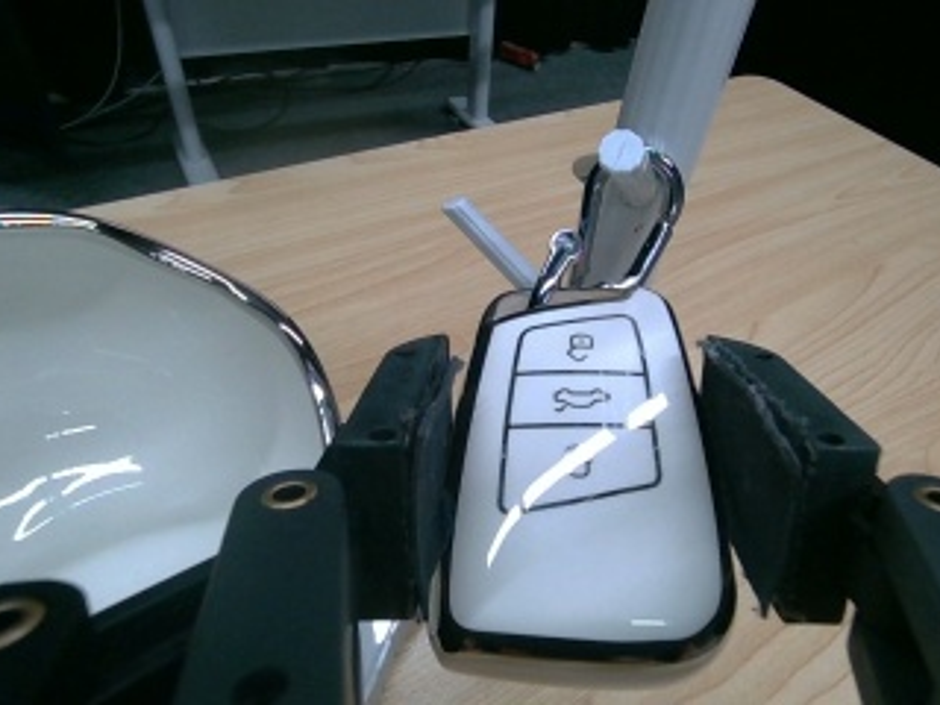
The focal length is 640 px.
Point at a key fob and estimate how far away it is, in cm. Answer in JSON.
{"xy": [586, 580], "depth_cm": 8.1}
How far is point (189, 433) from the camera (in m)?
0.194
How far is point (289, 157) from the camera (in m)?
1.580
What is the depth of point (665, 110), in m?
0.132
